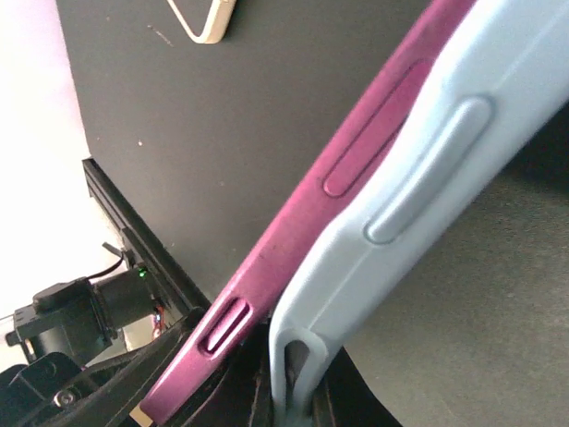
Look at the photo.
How far does the camera sit from the phone case at pixel [423, 177], in centimeters?
Around 5.1 centimeters.

Does pixel [177, 198] or pixel [463, 63] sit farther from the camera?
Pixel [177, 198].

Tell me the distance between pixel [196, 110] and pixel [177, 297]. I need it in centimeters.
Around 23.4 centimeters.

